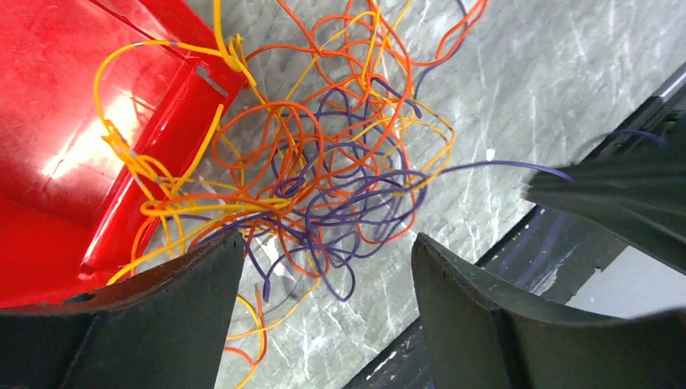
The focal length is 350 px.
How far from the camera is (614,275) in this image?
37.4cm

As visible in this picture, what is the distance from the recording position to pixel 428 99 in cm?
23.5

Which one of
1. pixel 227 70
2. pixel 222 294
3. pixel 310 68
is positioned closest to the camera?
pixel 222 294

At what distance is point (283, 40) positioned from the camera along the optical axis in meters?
0.191

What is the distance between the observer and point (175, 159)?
0.150 m

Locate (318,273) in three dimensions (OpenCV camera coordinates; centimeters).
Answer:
(-1.6, 5.1, 23.5)

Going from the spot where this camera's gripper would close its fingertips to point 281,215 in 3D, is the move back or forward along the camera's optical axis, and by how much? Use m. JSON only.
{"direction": "forward", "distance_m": 0.064}

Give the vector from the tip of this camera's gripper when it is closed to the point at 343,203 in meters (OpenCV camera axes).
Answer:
(0.007, -0.013, 0.080)

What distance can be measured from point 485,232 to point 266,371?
0.652ft

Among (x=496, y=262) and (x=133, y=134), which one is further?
(x=496, y=262)

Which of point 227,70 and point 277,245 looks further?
point 277,245

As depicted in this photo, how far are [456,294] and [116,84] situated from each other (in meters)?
0.174

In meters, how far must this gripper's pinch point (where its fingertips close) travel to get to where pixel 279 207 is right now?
0.071

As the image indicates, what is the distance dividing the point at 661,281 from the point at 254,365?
1.582ft

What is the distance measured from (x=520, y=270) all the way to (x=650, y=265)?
211 mm

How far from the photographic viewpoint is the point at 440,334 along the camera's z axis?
105 millimetres

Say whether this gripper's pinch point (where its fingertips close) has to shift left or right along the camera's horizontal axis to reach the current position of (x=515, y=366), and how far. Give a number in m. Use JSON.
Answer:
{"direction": "right", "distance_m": 0.037}

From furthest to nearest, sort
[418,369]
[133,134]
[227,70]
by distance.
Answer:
[418,369] > [133,134] > [227,70]

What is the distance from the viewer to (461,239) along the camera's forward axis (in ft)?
0.913

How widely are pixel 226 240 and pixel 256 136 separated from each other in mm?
86

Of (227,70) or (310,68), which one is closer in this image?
(227,70)

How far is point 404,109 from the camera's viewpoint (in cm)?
23.0

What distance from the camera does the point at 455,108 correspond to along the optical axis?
9.67 inches

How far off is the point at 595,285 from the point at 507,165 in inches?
7.81

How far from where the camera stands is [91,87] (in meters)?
0.161

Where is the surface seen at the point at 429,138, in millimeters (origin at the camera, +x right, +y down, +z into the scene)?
(61, -41, 243)

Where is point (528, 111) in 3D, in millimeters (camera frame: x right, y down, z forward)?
(147, -67, 274)
